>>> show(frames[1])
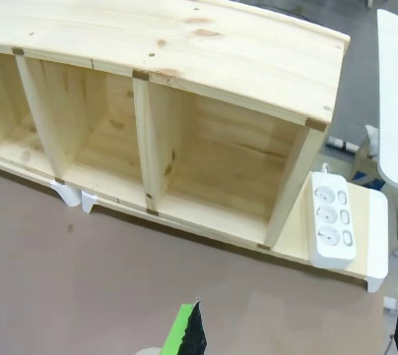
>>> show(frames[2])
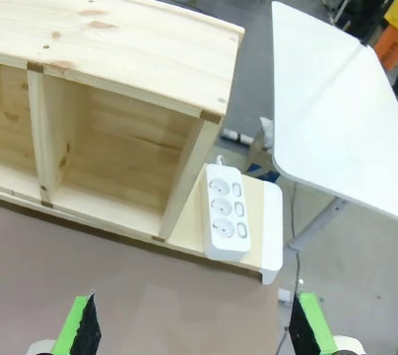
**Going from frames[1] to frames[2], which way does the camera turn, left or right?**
right

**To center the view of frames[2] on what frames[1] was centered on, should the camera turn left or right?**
left

